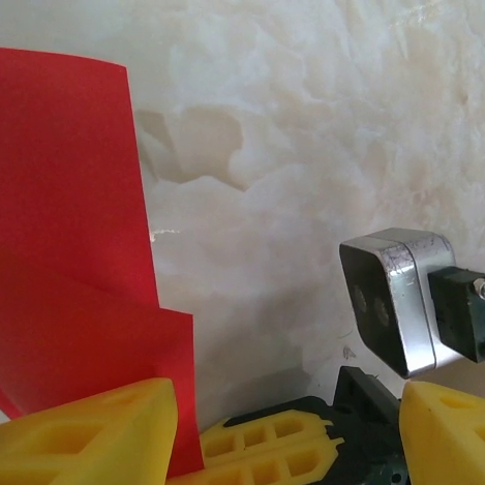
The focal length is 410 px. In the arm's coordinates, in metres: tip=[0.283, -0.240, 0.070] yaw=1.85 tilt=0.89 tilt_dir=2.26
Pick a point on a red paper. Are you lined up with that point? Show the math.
Red paper: at (63, 325)
Going straight down, the gripper lands at: (159, 341)
Gap right in the image ~ -0.040 m
Gap up in the image ~ 0.023 m
Image right, in the arm's axes = (cos(yaw), sin(yaw)) = (cos(1.85), sin(1.85)) = (-0.276, 0.961)
Image up, in the arm's axes = (-sin(yaw), cos(yaw)) = (-0.961, -0.276)
Move = gap right * image right + gap up * image up = -0.040 * (-0.276, 0.961) + 0.023 * (-0.961, -0.276) = (-0.011, -0.045) m
Target = tip + move = (0.283, -0.240) + (-0.011, -0.045) = (0.272, -0.285) m
Distance to move = sqrt((-0.011)**2 + (-0.045)**2) = 0.046 m
Lined up (within 0.02 m)? 0.046 >= 0.02, so no
